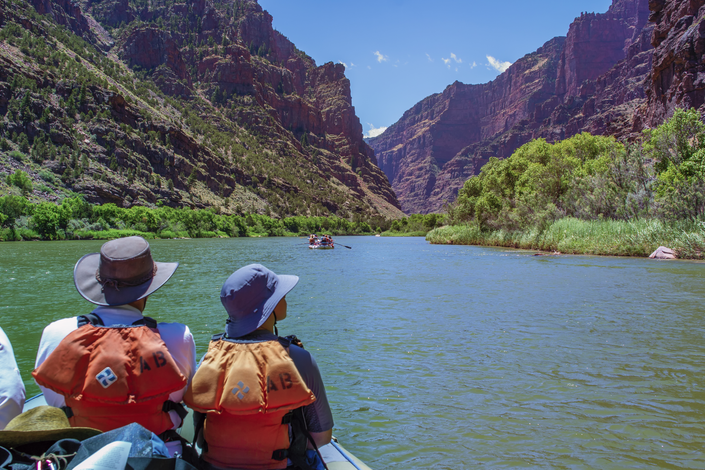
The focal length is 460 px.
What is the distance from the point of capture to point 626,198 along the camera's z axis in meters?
31.2

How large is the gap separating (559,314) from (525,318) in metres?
1.05

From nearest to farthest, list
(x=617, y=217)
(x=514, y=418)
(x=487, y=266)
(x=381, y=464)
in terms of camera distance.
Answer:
(x=381, y=464)
(x=514, y=418)
(x=487, y=266)
(x=617, y=217)

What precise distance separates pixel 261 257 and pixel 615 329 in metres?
27.3

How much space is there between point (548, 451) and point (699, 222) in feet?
83.4

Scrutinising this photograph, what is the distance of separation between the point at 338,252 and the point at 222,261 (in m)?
15.5

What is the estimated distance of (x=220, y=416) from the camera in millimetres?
2853

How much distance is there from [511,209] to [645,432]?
45401 mm

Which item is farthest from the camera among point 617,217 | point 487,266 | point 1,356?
point 617,217

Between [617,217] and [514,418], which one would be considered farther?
[617,217]

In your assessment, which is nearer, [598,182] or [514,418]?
[514,418]

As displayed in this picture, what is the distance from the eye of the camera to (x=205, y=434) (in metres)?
2.91

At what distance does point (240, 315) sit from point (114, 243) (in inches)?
39.0

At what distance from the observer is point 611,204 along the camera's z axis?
32657 millimetres

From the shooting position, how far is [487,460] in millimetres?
4777

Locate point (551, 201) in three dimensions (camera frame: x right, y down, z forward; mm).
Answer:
(17544, -2918, 40159)

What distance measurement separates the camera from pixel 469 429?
5492mm

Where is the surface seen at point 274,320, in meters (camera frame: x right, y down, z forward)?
(-0.53, 0.59, 3.16)

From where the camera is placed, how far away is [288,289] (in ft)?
10.0

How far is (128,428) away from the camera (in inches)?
88.4

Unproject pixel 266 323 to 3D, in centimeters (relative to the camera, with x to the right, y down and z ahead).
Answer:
(-58, 60, 309)

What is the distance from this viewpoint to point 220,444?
286cm
